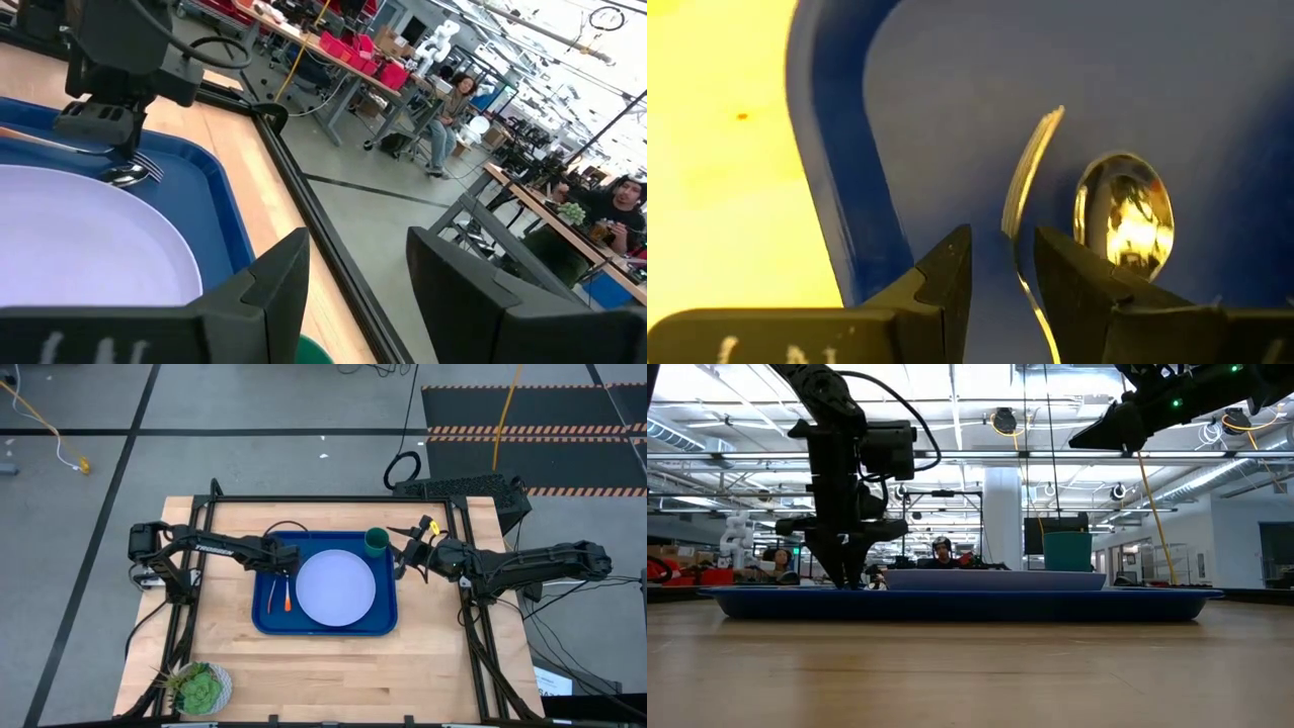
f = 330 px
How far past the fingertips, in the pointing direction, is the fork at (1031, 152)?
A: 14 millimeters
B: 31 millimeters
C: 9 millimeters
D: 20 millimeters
B
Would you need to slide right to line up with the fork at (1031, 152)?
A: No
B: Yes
B
